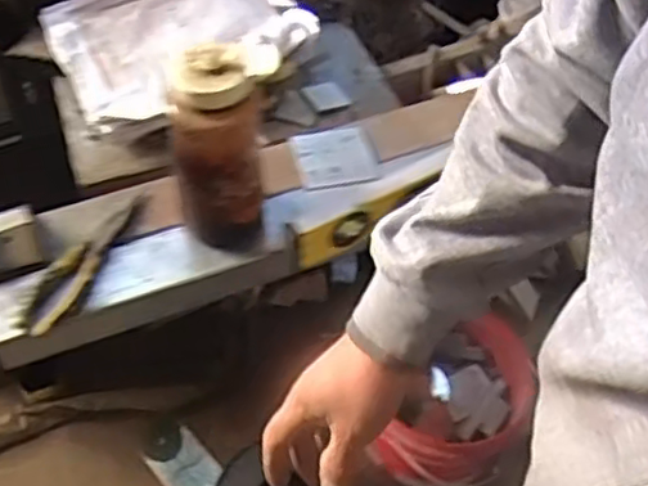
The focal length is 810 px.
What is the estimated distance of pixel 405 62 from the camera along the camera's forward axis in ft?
3.821

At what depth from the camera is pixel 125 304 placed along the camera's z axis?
0.776m

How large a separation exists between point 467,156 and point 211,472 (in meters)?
1.035

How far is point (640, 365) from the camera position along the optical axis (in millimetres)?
311

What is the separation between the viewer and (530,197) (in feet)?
1.684

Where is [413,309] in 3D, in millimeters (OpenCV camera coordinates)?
(56, 43, 542)

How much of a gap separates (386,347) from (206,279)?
11.76 inches

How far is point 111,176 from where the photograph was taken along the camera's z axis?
39.25 inches

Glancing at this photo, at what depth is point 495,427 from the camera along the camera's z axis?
1.340 meters

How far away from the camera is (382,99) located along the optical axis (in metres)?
1.089

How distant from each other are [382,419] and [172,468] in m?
0.945

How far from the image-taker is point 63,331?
2.475 feet

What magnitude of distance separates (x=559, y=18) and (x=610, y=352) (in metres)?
0.207

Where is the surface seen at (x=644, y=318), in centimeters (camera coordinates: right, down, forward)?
(12.3, 2.9, 33.2)

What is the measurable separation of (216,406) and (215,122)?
0.915 meters

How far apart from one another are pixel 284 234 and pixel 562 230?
0.299 m

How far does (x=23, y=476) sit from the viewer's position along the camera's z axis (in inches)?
53.73

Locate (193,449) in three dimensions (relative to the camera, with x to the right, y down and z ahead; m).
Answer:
(-0.238, 0.371, 1.448)
